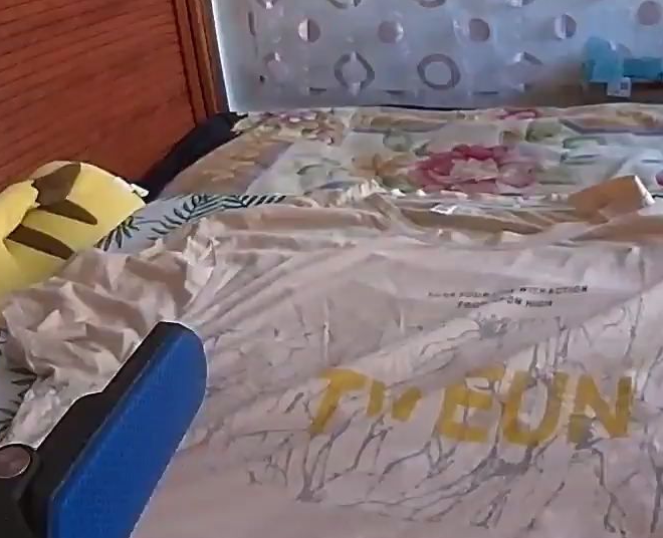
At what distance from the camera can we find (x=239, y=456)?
1.045 ft

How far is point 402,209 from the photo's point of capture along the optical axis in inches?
20.48

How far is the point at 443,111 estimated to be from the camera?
1.523 m

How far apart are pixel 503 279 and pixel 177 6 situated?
1.214 m

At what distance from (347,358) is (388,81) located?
1.983m

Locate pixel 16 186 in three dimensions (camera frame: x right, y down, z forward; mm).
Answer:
(-408, -85, 722)

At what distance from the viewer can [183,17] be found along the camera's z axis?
1.375m

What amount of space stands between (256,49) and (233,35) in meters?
0.115

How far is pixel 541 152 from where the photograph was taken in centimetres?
123.5

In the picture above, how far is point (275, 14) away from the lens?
2.227m

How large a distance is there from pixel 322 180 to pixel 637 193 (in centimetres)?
87.3

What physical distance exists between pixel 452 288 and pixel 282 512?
0.652 feet

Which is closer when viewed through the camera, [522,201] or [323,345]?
[323,345]

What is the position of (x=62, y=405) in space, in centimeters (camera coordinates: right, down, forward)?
(-17.5, 9.2, 37.0)

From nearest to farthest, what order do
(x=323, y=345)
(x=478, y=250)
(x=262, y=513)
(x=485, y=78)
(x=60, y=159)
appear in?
(x=262, y=513) → (x=323, y=345) → (x=478, y=250) → (x=60, y=159) → (x=485, y=78)

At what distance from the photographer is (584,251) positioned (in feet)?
1.371

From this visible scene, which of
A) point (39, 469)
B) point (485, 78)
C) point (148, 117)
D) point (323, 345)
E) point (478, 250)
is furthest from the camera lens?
point (485, 78)

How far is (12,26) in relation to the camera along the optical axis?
914 millimetres

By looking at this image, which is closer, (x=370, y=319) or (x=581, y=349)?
(x=581, y=349)

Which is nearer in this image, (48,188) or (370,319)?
(370,319)

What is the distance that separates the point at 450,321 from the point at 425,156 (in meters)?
0.984

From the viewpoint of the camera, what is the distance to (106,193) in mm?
807

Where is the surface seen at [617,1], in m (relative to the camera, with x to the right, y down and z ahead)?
(0.941, -0.885, 1.781)
